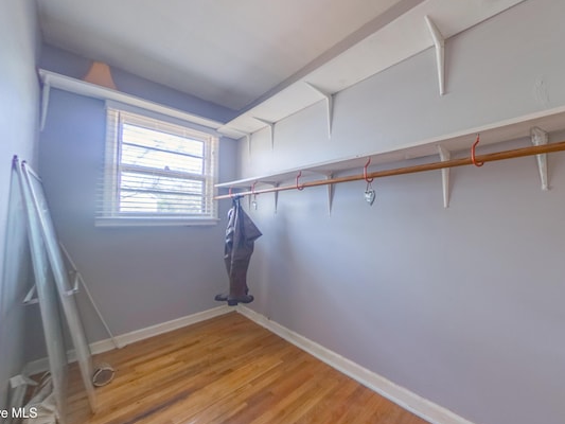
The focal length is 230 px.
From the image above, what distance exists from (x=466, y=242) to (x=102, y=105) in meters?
3.12

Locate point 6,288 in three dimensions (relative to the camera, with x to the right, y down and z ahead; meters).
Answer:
(-1.40, 0.39, 1.18)

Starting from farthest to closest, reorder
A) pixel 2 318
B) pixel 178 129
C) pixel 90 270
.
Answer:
pixel 178 129 > pixel 90 270 > pixel 2 318

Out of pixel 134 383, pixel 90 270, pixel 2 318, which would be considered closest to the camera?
pixel 2 318

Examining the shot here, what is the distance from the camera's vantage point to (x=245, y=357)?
2.09 m

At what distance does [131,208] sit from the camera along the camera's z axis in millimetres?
2332

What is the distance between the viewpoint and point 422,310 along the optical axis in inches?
60.3

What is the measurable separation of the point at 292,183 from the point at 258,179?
0.36 metres

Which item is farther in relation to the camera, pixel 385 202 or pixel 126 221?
pixel 126 221

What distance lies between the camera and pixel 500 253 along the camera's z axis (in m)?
1.27

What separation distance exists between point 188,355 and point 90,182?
180 cm

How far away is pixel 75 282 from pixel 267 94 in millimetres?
2584

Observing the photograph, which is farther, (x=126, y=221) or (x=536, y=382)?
(x=126, y=221)

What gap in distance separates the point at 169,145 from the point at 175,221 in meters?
0.84

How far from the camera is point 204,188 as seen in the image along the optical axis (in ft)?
9.42

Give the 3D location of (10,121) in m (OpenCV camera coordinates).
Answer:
(-1.33, -0.45, 1.11)

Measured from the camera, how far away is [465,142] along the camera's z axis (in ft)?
4.13

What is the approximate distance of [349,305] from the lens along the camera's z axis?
191cm

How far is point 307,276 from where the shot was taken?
2.23 metres

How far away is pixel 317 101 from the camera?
2.14 metres

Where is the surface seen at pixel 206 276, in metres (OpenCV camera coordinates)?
(-0.93, 0.77, 2.83)

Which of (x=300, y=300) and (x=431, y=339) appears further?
(x=300, y=300)

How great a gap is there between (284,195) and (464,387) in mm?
1924
